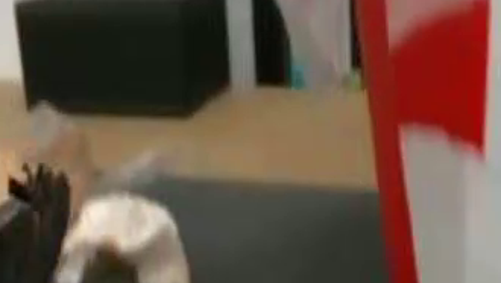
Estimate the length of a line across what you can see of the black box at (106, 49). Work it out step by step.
True size ≈ 22.6 cm
Endpoints: (21, 51), (227, 47)
Size in pixels = sqrt((227 - 21)^2 + (51 - 47)^2) = 206 px
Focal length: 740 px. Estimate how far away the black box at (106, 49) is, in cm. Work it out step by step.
Depth = focal length * true size / size in pixels = 740 * 22.6 / 206 = 81.2 cm
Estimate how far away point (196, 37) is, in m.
0.79
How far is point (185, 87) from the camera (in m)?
0.77
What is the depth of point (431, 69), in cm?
20.8
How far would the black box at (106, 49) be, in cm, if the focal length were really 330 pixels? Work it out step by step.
Depth = focal length * true size / size in pixels = 330 * 22.6 / 206 = 36.2 cm
